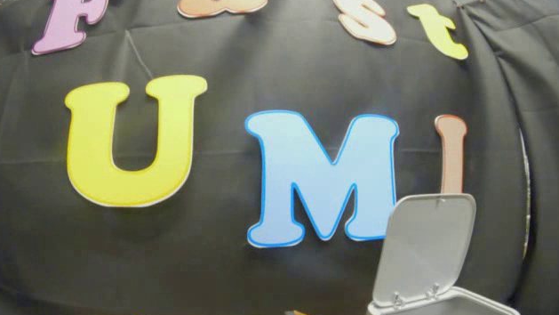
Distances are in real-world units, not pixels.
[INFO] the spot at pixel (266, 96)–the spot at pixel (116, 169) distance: 38.3 cm
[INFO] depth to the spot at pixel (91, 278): 48.4 cm
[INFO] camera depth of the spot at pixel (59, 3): 57.8 cm
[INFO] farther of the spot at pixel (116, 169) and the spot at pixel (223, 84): The spot at pixel (223, 84)
